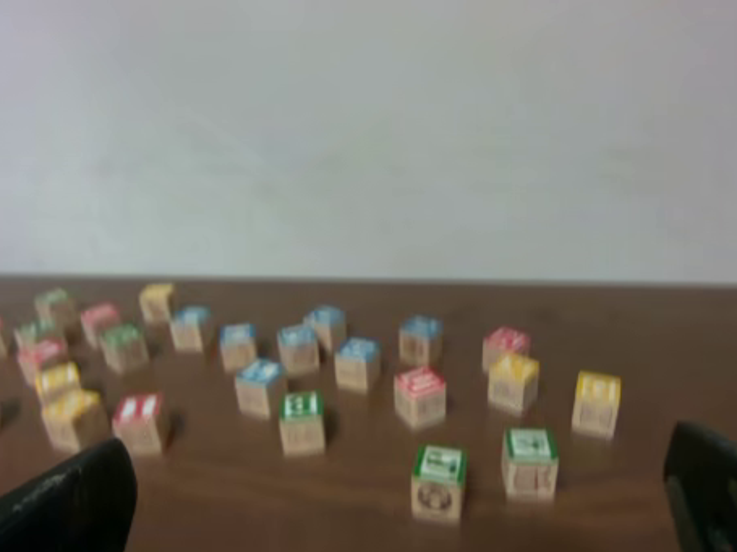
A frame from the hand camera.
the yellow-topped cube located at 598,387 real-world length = 4 cm.
